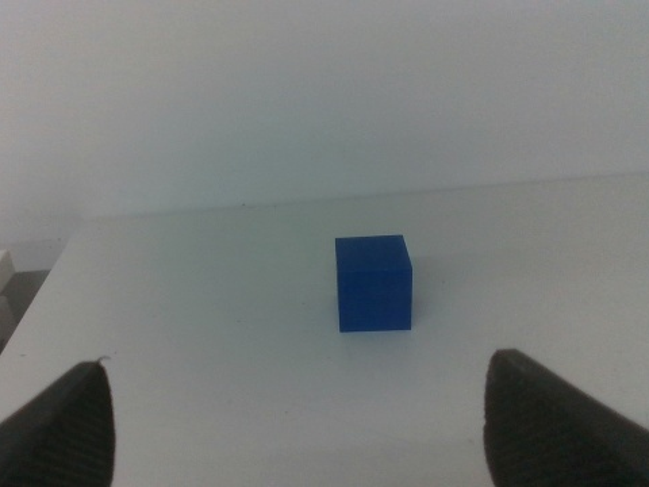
**Question:** How far must you still advance to be level with the blue cube? (in centimetres) Don't use digits.
**Answer:** Twenty-eight centimetres.

**Question:** How far does the blue cube sit to either side of the jaws? (in centimetres) Don't use digits.
**Answer:** Right: six centimetres.

